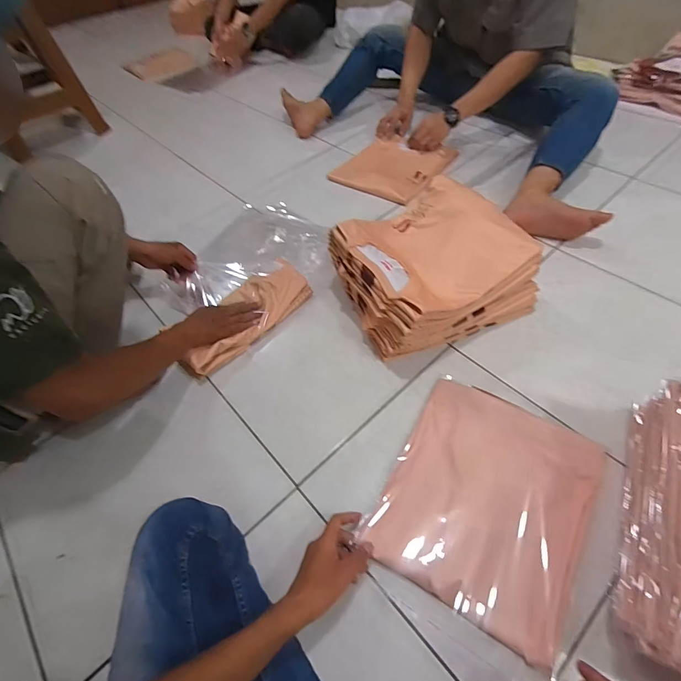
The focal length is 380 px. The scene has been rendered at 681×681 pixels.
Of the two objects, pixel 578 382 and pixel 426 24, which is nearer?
pixel 578 382

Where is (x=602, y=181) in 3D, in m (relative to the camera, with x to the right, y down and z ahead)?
(0.738, -0.449, 1.075)

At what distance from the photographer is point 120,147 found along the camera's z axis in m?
1.271

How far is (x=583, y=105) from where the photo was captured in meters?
0.976

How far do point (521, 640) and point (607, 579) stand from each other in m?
0.154

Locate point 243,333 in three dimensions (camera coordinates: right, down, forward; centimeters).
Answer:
(-20.4, -1.6, 80.5)

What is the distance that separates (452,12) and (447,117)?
34.6cm

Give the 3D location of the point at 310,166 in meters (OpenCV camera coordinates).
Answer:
(-0.096, -0.558, 1.221)

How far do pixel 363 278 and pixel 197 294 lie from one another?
0.416 meters

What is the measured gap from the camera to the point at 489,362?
0.772 metres

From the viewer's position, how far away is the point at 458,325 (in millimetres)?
729

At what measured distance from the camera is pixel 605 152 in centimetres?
112.5

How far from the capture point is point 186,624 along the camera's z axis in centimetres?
42.4

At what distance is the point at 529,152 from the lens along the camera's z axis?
1158mm

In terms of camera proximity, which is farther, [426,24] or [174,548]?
[426,24]

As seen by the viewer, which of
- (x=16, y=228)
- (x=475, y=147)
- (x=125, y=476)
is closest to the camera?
(x=16, y=228)

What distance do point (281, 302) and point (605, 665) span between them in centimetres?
77.6

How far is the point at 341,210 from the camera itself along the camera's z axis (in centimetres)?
119.3

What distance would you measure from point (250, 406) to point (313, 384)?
126 mm

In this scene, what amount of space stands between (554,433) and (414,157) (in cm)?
92.0

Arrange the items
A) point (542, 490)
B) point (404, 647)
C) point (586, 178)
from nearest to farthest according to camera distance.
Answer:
point (404, 647), point (542, 490), point (586, 178)

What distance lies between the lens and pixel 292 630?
1.447ft

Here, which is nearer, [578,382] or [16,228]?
[16,228]
